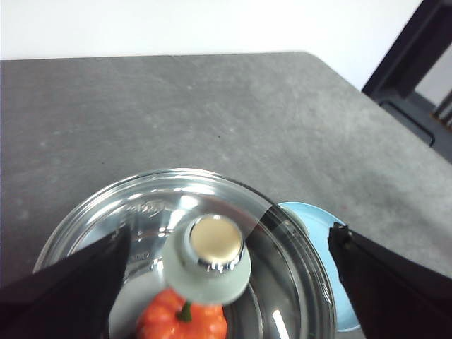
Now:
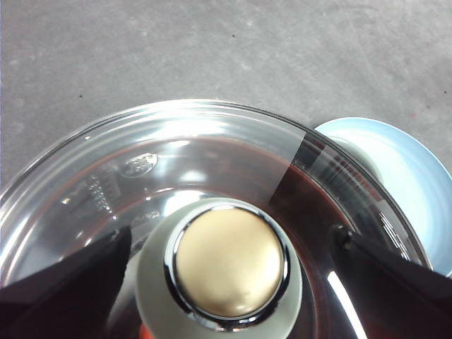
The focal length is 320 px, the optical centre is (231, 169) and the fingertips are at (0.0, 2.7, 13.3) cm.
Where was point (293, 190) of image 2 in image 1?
[258, 245]
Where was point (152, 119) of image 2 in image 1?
[166, 178]
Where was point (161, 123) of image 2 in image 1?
[171, 181]
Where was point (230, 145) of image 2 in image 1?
[215, 202]
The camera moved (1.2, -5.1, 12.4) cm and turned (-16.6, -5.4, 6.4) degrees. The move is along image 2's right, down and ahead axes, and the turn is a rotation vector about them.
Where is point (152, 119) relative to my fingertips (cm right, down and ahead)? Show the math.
In image 1: (166, 178)
Lens distortion: small
Without the rotation = (166, 178) rotated by (16.6, 5.4, -6.4) degrees = (192, 90)
Disparity in x = 192 - 152 = 40 px
Pixels from centre = 192 - 231 = -39 px
Depth = (focal length * move right - pixels from centre * move ahead) / disparity = (320 * 1.2 - (-39) * 12.4) / 40 = (384 - (-483.6)) / 40 = 867.6 / 40 = 21.7 cm
Right of the camera = (x - centre x) * depth / focal length = (152 - 231) * 21.7 / 320 = -5.4 cm
Down from the camera = (y - centre y) * depth / focal length = (119 - 169) * 21.7 / 320 = -3.4 cm
Offset = (right, down, depth) - fingertips = (-5.4, -3.4, 21.7) - (0.0, 2.7, 13.3) = (-5.4, -6.1, 8.4) cm
Between the fingers? no
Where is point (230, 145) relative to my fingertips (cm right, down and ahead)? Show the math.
In image 1: (215, 202)
Lens distortion: small
Without the rotation = (215, 202) rotated by (16.6, 5.4, -6.4) degrees = (244, 108)
Disparity in y = 108 - 145 = -37 px
Pixels from centre = 108 - 169 = -61 px
Depth = (focal length * move down - pixels from centre * move ahead) / disparity = (320 * (-5.1) - (-61) * 12.4) / (-37) = (-1632 - (-756.4)) / (-37) = -875.6 / (-37) = 23.7 cm
Right of the camera = (x - centre x) * depth / focal length = (230 - 231) * 23.7 / 320 = -0.1 cm
Down from the camera = (y - centre y) * depth / focal length = (145 - 169) * 23.7 / 320 = -1.8 cm
Offset = (right, down, depth) - fingertips = (-0.1, -1.8, 23.7) - (0.0, 2.7, 13.3) = (-0.1, -4.5, 10.4) cm
Between the fingers? no
